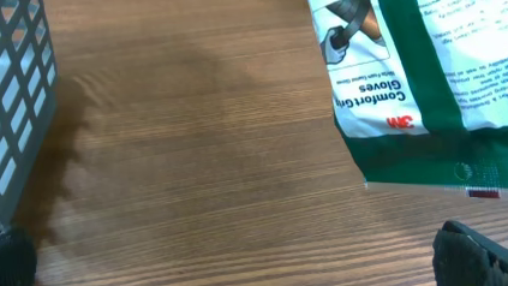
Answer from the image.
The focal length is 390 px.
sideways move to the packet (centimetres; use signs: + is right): +10
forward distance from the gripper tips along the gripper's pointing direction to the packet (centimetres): 10
